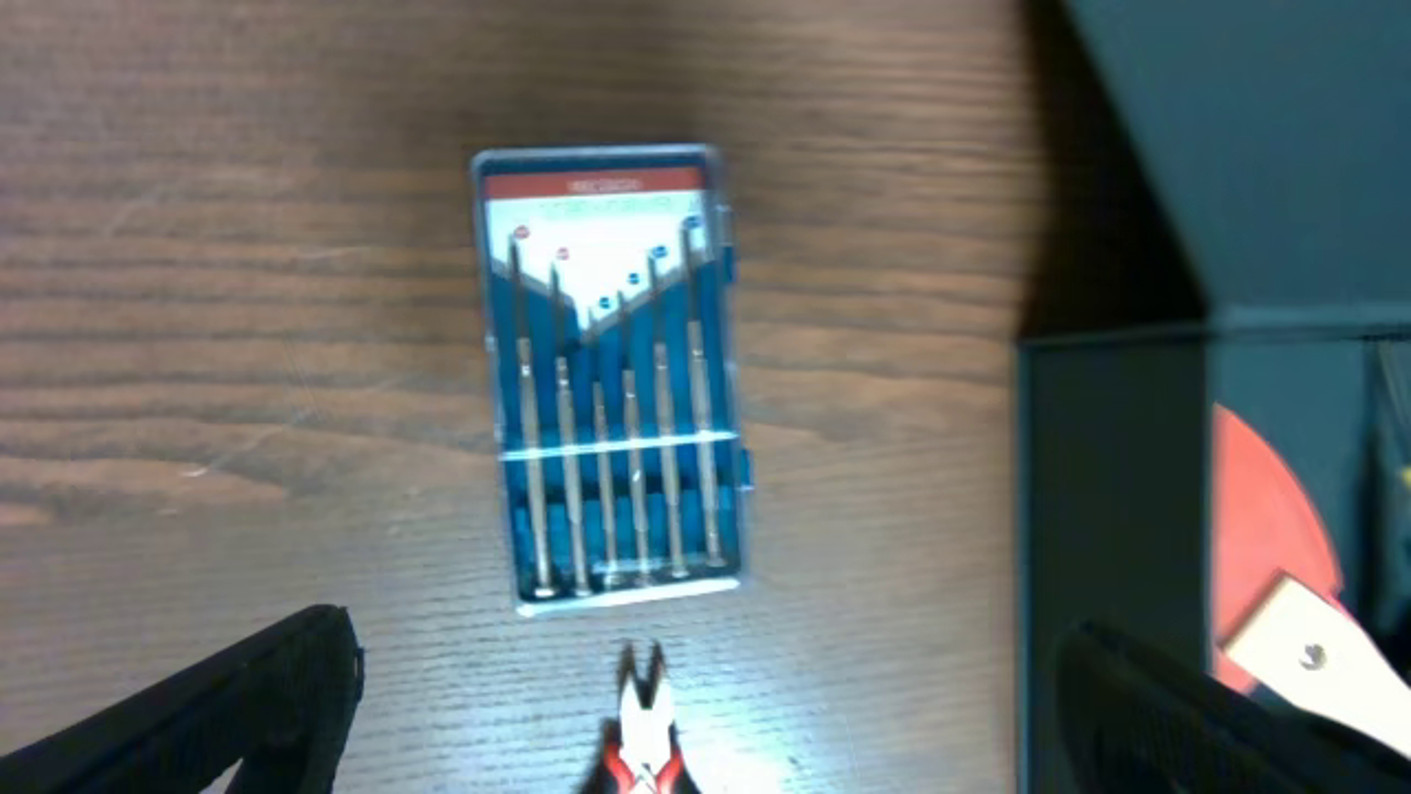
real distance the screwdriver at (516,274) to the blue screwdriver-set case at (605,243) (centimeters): 2.8
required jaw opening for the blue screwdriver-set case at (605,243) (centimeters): 7.1
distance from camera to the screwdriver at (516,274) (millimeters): 209
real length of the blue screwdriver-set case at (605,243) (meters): 0.136
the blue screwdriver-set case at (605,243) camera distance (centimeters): 21.5
